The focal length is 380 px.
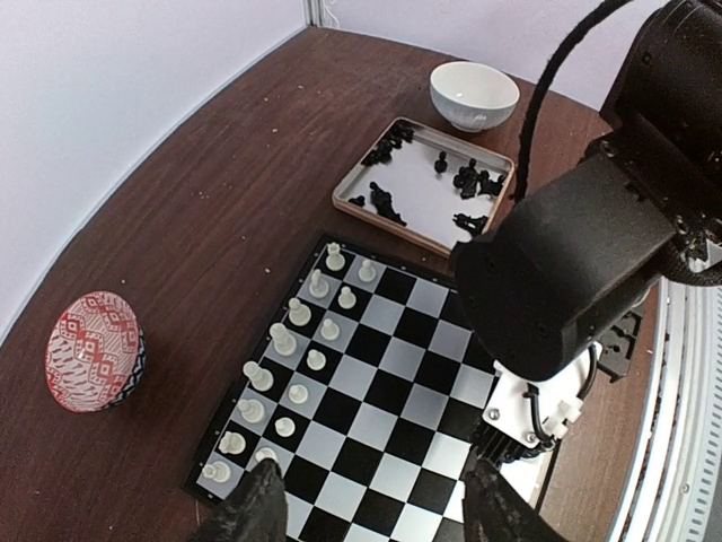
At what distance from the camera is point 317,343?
32.4 cm

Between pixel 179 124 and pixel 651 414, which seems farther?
pixel 179 124

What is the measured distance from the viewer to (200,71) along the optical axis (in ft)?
1.694

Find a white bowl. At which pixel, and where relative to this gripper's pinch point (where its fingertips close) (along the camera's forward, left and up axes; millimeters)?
(475, 95), offset (387, -147, 317)

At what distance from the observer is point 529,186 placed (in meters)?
0.438

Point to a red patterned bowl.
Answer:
(95,349)

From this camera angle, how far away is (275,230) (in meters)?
0.403

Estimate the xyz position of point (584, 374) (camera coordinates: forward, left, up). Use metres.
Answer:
(0.184, -0.119, -0.051)

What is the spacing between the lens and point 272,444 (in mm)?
283

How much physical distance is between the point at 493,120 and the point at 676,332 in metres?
0.342

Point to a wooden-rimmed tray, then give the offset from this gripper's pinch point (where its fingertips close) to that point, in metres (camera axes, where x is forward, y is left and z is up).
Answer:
(351, 181), offset (0.343, 0.024, 0.172)

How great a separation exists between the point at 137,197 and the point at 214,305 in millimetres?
222

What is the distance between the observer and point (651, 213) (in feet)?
0.321

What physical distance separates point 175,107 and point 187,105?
2.6 centimetres

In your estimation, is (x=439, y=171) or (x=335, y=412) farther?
(x=439, y=171)

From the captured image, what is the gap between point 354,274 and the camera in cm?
35.7

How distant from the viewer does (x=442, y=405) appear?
298 mm

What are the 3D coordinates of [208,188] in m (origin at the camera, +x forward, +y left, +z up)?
(0.438, 0.204, 0.118)

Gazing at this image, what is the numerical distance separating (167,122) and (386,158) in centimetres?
35.8

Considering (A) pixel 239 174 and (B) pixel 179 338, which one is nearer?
(B) pixel 179 338
